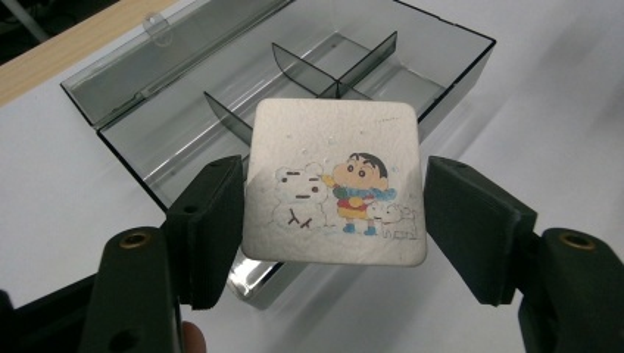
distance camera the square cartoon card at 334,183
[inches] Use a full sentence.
The square cartoon card at 334,183 has a depth from the camera of 4 inches.

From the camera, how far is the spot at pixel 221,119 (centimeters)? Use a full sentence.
Along the camera's viewing axis, the spot at pixel 221,119 is 21 centimeters out.

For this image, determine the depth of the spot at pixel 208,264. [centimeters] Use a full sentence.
The spot at pixel 208,264 lies at roughly 7 centimeters from the camera.

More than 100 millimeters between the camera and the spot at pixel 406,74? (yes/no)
Yes

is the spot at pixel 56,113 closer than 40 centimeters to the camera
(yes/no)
Yes

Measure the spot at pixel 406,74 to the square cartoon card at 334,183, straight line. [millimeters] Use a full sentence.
The square cartoon card at 334,183 lies at a distance from the spot at pixel 406,74 of about 164 millimeters.

